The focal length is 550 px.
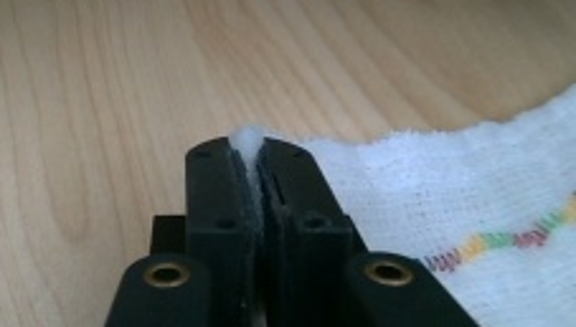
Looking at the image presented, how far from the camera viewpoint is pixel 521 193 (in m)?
0.163

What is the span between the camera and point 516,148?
17.6cm

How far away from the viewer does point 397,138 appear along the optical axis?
0.162 metres

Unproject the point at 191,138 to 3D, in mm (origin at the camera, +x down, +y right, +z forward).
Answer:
(-7, -26, 146)

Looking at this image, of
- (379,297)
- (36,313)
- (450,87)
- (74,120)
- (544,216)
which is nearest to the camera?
(379,297)

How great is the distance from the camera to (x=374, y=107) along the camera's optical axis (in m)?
0.169

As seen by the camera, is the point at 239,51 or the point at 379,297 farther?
the point at 239,51

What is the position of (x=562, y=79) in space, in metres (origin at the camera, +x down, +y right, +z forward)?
(-0.028, 0.089, 0.197)

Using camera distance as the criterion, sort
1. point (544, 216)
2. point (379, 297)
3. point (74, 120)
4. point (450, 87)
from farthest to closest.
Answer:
1. point (450, 87)
2. point (544, 216)
3. point (74, 120)
4. point (379, 297)

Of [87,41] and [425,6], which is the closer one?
[87,41]

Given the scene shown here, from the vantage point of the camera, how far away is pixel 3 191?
0.125m

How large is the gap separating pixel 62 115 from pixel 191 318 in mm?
96

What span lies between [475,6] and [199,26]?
100mm

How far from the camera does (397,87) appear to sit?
17.5 centimetres

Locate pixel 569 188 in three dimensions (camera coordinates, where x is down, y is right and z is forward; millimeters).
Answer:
(7, 79, 172)

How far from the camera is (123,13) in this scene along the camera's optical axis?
0.160 m

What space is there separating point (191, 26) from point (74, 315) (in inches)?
3.57

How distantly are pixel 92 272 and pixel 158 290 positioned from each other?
0.211ft

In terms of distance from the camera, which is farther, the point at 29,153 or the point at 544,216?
the point at 544,216

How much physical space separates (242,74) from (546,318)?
97 millimetres

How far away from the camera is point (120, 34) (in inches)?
6.13

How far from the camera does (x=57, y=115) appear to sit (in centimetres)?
13.8

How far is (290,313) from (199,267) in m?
0.016
